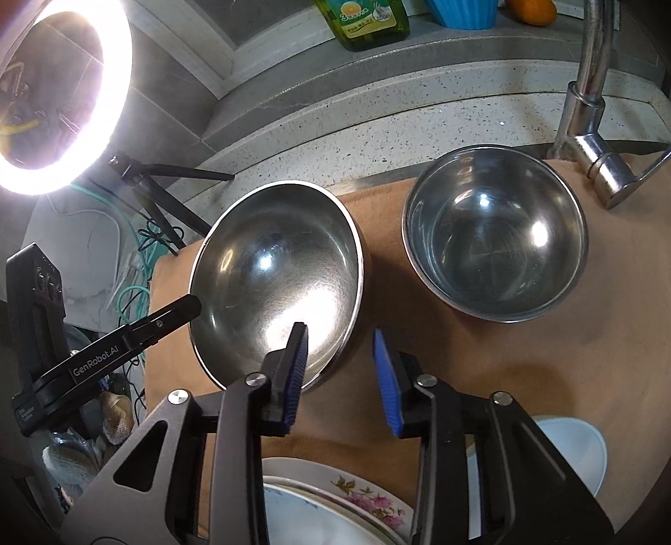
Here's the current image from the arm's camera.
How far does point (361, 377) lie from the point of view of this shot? about 6.8 in
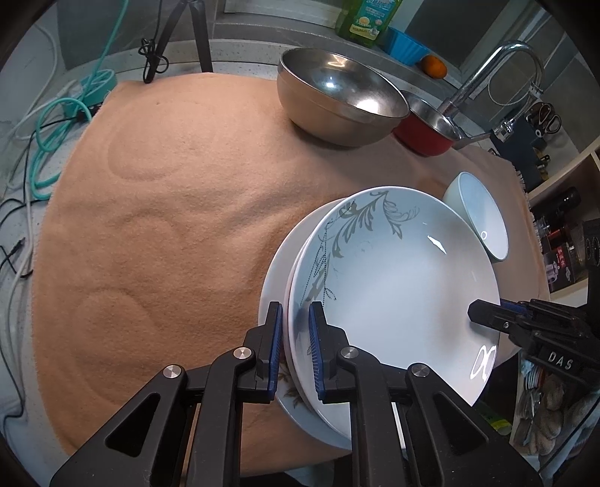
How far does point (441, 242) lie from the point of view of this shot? about 6.6 in
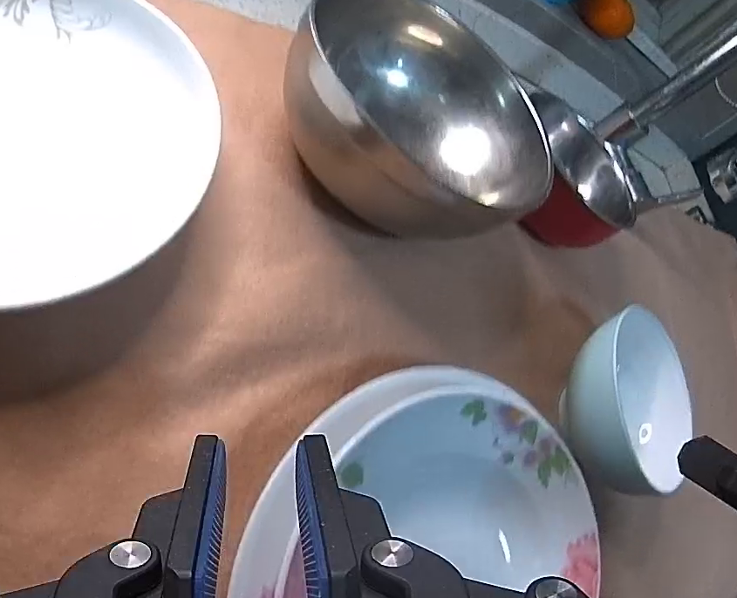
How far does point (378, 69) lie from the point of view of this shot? about 10.6 in
